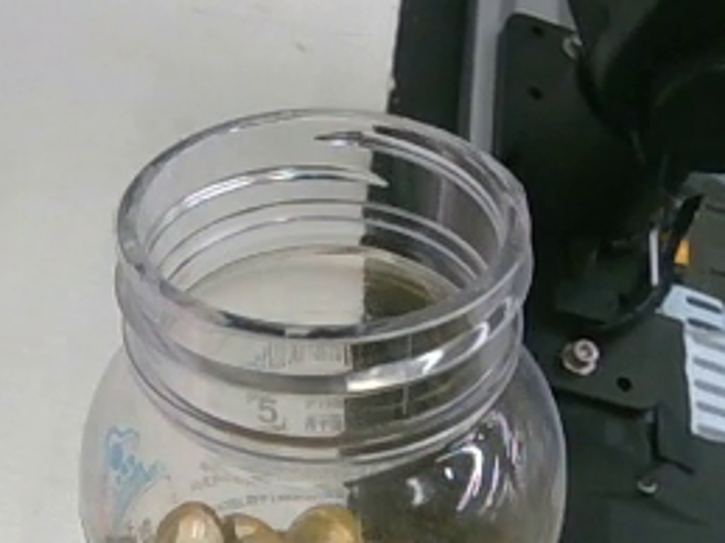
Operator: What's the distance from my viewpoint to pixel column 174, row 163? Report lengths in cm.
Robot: 10.8 cm.
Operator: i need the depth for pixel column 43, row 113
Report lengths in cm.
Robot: 41.7 cm.
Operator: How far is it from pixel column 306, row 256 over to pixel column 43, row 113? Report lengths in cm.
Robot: 32.4 cm.
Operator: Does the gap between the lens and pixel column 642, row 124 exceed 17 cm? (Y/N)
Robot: Y.
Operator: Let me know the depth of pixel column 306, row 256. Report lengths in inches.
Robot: 4.6 in.
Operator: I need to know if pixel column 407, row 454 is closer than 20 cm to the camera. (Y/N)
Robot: Y.
